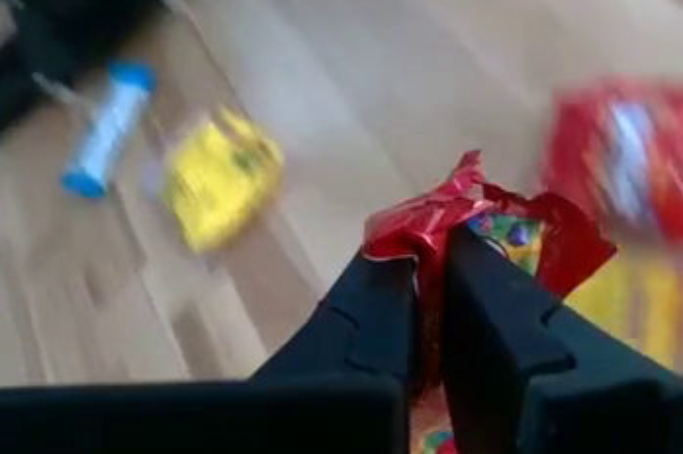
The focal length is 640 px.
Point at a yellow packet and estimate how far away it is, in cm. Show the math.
Pixel: (224, 169)
Edges: (178, 220), (259, 130)
Size in pixels = sqrt((259 - 178)^2 + (220 - 130)^2) = 121 px
Physical size: about 6.9 cm
Depth = focal length * physical size / size in pixels = 640 * 6.9 / 121 = 36.5 cm
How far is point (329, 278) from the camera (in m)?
0.323
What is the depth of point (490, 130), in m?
0.320
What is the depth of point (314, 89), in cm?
37.7
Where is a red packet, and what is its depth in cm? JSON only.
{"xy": [637, 132], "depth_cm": 28.0}
